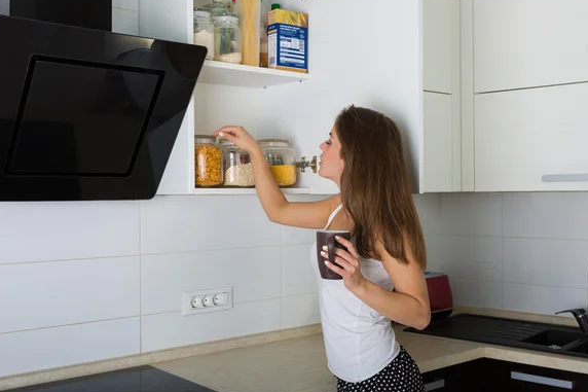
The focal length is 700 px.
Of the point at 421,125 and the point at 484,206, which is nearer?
the point at 421,125

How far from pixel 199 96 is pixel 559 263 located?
1.50m

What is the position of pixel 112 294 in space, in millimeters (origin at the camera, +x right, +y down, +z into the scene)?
(-517, 281, 1987)

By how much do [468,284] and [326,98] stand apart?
1.22 m

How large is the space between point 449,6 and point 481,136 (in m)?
0.47

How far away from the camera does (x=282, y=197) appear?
82.3 inches

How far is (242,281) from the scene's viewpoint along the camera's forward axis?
7.56 feet

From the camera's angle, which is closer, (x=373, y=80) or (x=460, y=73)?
(x=373, y=80)

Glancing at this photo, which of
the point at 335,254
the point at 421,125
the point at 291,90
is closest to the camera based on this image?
the point at 335,254

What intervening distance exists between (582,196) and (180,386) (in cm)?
165

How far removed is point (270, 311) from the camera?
94.0 inches

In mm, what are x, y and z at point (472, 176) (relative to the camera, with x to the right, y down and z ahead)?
(639, -70, 2502)

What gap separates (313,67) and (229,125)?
1.10 feet

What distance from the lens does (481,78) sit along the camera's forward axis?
8.10 ft

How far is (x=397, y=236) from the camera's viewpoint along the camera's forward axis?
1729 mm

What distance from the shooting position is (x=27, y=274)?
72.1 inches

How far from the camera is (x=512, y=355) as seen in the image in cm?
223

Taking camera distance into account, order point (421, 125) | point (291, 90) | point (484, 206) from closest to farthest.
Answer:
point (421, 125), point (291, 90), point (484, 206)

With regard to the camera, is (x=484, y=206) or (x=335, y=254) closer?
(x=335, y=254)

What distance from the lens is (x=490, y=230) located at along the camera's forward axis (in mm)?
2870

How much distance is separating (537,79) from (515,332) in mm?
897

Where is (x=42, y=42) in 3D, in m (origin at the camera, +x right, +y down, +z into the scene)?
(-0.54, -0.33, 1.50)

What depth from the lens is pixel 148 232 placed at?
6.78ft
